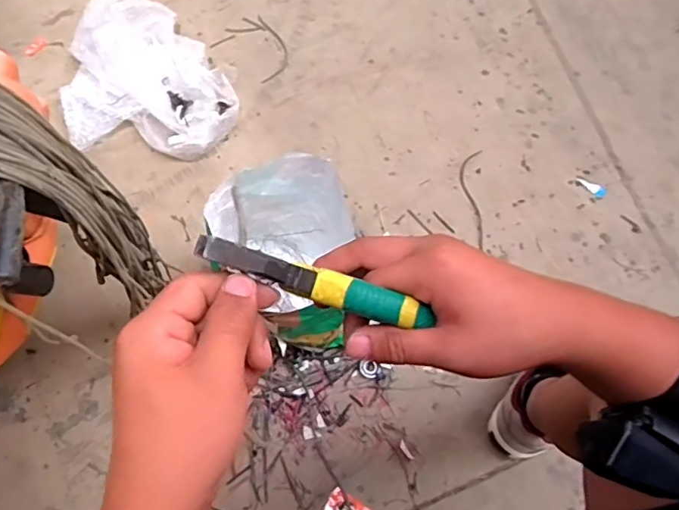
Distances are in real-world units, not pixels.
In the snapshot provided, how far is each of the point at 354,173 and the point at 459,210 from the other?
8.18 inches

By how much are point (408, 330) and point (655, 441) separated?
15.3 cm

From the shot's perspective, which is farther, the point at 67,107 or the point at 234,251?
the point at 67,107

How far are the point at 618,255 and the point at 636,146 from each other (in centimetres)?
26.6

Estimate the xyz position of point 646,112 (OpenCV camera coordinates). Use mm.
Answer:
(624, -289, 1198)

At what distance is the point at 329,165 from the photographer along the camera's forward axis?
74.5 centimetres

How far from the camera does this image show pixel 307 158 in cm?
75.9

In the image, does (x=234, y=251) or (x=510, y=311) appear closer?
(x=234, y=251)

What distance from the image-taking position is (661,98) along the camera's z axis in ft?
3.971

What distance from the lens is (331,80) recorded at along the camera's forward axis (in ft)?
3.823

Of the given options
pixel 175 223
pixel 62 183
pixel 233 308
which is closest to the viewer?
pixel 233 308

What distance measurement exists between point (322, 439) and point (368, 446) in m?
0.072

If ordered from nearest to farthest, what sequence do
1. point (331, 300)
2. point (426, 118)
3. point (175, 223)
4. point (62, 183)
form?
point (331, 300), point (62, 183), point (175, 223), point (426, 118)

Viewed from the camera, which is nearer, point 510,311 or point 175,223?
point 510,311

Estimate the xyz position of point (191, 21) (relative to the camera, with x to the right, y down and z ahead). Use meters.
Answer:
(-0.335, -0.523, 1.211)

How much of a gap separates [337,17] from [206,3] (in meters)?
0.304

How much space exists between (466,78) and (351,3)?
0.323 m

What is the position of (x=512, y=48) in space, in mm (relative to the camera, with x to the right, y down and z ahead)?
(368, -445, 1241)

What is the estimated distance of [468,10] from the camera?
1287 millimetres

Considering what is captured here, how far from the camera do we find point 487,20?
127.5 cm

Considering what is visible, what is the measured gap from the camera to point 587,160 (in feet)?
3.707

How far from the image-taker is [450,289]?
0.992 feet

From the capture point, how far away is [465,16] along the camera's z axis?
128.1 centimetres
